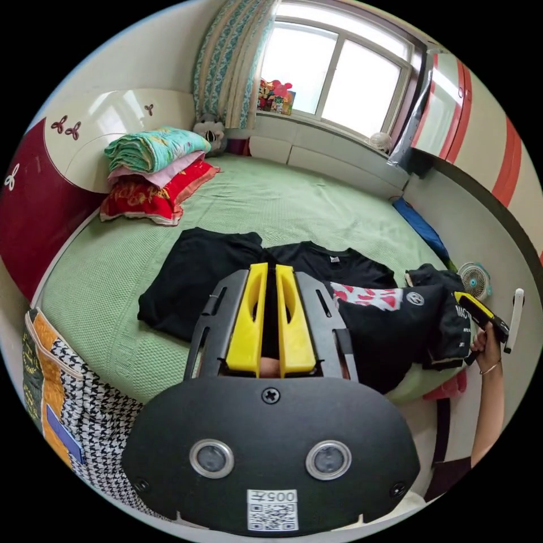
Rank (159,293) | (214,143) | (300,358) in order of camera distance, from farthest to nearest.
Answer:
(214,143), (159,293), (300,358)

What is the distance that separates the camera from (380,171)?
1139 millimetres

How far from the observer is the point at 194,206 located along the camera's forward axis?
0.545 m

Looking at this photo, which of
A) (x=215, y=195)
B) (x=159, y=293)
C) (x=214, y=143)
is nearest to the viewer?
(x=159, y=293)

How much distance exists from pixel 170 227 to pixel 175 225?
1.9 cm

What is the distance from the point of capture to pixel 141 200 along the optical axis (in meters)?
0.419

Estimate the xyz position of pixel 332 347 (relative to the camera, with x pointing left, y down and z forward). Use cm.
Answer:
(-2.8, 3.4, 6.8)

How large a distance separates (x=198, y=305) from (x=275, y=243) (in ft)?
0.945

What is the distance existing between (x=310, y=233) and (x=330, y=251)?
10.4cm

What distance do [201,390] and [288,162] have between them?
5.151ft

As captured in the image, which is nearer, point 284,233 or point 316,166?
point 284,233

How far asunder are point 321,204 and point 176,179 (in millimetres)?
707

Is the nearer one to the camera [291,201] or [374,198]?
[291,201]

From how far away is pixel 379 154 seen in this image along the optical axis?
3.374 feet

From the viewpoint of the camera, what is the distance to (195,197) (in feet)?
1.941

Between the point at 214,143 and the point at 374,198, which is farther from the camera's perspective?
the point at 374,198

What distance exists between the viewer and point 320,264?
46.3cm

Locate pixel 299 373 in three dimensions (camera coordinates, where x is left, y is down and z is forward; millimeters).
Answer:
(-12, 43, 62)

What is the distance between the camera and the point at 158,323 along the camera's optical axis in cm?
26.8

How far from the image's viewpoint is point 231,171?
2.791 feet

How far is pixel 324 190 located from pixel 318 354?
3.714 feet

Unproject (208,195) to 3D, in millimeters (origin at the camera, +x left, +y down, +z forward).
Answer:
(286, -356, 614)

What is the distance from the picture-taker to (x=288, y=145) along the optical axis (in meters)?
1.083
